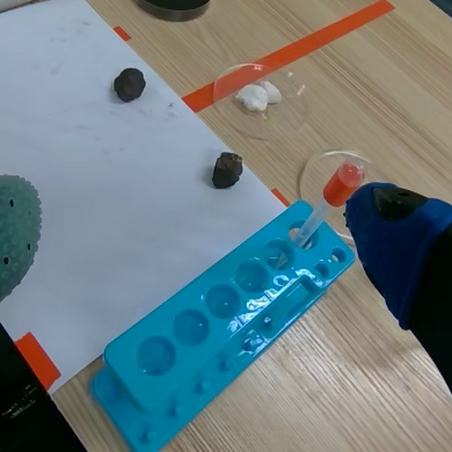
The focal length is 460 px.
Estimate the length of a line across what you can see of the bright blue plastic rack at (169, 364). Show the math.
Real span ≈ 14.1 cm
Edge pixels: (111, 418), (292, 247)
Apparent span = √((292 - 111)² + (418 - 247)²) = 249 px
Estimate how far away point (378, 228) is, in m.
0.107
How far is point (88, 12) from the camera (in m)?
0.434
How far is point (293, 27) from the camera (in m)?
0.495
